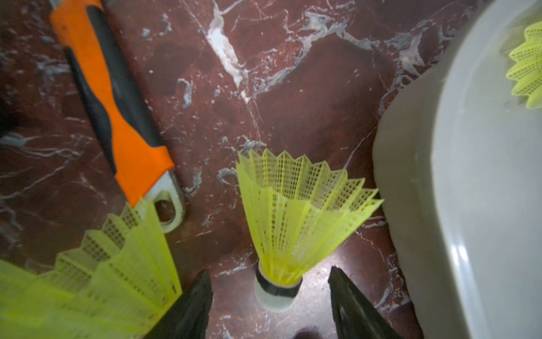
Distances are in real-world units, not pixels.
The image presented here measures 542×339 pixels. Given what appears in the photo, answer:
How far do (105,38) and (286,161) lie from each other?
0.366ft

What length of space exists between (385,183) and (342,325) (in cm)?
6.8

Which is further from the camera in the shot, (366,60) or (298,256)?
(366,60)

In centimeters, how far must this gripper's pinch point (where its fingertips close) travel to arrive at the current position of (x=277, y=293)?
0.9

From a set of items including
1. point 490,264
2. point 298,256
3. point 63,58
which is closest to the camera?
point 298,256

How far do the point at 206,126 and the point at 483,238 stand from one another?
202 mm

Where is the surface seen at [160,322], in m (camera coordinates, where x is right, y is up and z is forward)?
(-0.037, -0.048, 0.063)

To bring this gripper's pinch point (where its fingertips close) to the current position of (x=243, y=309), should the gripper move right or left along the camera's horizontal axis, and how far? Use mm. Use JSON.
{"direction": "left", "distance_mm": 18}

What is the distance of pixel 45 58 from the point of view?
0.10m

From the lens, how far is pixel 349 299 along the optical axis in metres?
0.07

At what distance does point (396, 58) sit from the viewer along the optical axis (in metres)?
0.12

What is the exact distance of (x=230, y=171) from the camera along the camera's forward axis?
11.6 cm

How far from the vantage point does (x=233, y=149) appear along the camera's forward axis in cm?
11.6

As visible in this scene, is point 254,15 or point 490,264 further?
point 490,264

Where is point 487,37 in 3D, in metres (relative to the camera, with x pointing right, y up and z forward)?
(0.069, 0.039, 0.060)

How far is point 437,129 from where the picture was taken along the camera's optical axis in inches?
2.38

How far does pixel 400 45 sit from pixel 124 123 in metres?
0.17

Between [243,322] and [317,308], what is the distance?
4.9 cm

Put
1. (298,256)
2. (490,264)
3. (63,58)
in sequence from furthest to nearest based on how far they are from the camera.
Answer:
(490,264), (63,58), (298,256)

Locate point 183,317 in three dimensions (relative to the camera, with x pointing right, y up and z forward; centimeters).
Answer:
(-3.0, -4.8, 6.6)

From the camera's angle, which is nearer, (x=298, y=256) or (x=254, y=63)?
(x=298, y=256)

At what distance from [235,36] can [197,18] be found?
0.02 meters

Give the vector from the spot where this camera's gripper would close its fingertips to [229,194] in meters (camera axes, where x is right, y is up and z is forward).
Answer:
(-0.025, 0.036, 0.022)

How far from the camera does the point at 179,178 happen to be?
11.3 centimetres

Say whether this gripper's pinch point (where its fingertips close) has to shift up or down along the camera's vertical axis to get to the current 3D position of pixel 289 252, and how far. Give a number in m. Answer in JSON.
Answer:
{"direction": "up", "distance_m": 0.017}

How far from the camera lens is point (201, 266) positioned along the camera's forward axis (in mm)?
117

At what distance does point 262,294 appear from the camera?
99mm
